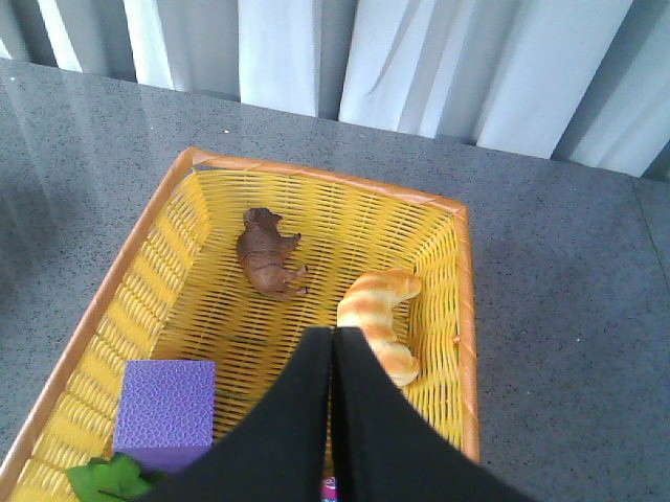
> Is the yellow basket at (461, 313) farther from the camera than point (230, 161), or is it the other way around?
point (230, 161)
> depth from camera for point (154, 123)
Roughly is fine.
63 centimetres
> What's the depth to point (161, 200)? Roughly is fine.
46 centimetres
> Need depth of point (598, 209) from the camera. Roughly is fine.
63 centimetres
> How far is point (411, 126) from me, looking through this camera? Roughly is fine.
66 centimetres
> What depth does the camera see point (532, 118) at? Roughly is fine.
63 centimetres
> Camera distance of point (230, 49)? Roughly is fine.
63 centimetres
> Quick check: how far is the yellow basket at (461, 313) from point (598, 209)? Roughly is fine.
31 centimetres
